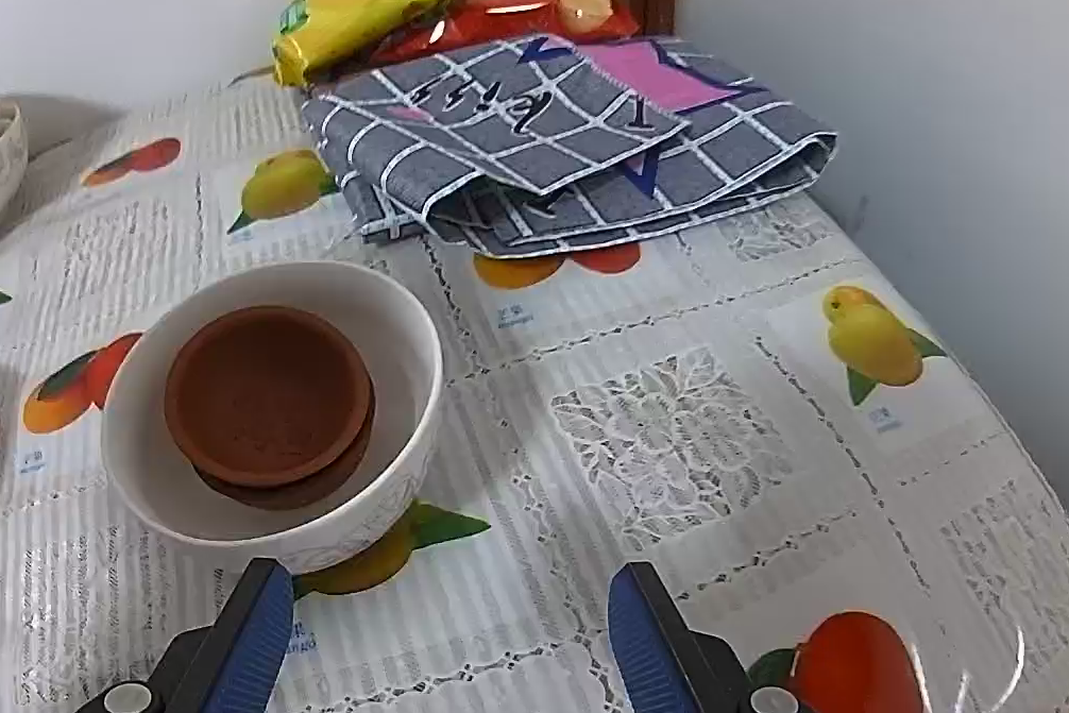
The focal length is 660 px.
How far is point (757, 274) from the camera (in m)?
0.295
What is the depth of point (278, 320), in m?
0.234
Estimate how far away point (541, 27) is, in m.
0.409
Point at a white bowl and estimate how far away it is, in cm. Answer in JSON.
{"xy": [375, 312], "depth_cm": 24.1}
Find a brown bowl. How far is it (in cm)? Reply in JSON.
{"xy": [269, 394], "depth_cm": 23.2}
